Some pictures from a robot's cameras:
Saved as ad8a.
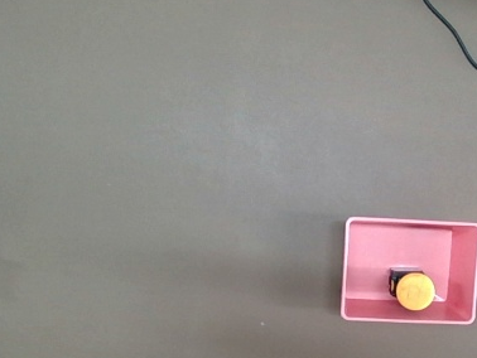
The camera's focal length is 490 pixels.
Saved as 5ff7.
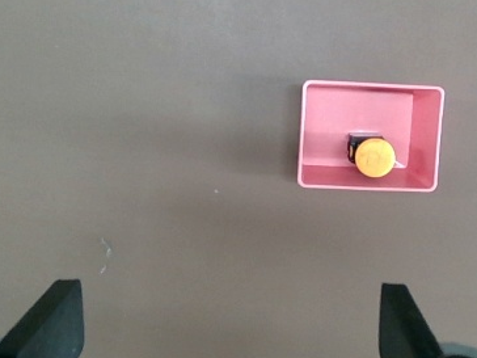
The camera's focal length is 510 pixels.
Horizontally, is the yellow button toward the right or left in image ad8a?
right
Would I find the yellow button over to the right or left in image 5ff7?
right
